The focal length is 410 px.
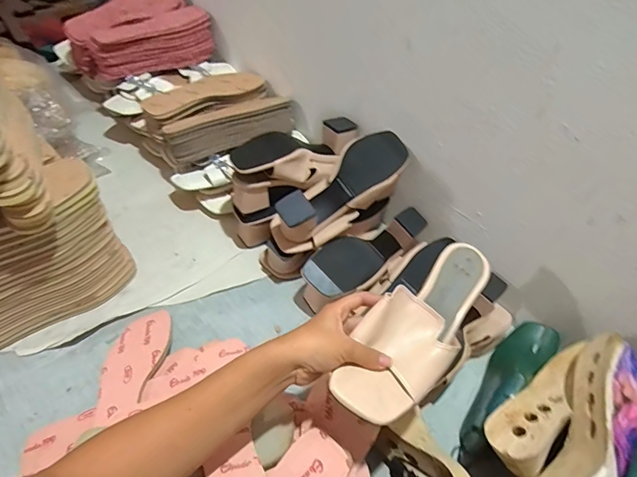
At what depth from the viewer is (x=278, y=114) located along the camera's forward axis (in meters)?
0.81

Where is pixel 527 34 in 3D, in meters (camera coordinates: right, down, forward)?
(0.235, -0.230, 0.467)

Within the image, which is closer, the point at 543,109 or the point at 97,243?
the point at 543,109

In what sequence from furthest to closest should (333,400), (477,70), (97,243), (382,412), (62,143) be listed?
(62,143) > (97,243) > (477,70) > (333,400) > (382,412)

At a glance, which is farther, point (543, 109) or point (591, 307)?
point (591, 307)

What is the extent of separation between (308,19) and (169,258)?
20.81 inches

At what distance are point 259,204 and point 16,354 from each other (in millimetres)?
408

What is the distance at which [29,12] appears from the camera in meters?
1.11

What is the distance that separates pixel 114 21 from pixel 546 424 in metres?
1.03

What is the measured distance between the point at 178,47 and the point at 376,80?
0.45 metres

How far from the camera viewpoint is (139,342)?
58.7 cm

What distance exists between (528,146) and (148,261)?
60.5 cm

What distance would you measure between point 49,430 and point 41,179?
0.31 metres

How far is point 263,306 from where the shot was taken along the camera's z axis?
0.69 m

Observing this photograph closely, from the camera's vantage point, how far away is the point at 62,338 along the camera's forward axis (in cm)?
60.7

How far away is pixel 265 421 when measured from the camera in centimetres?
45.4

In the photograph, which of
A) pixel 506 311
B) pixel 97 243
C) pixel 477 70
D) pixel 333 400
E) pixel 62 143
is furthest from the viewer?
pixel 62 143

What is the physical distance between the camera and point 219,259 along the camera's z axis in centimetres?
72.0

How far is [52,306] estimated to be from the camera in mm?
595

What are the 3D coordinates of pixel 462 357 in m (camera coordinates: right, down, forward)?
(0.196, 0.161, 0.565)

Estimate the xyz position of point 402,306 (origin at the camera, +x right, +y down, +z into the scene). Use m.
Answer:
(0.086, 0.070, 0.426)

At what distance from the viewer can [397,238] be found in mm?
734
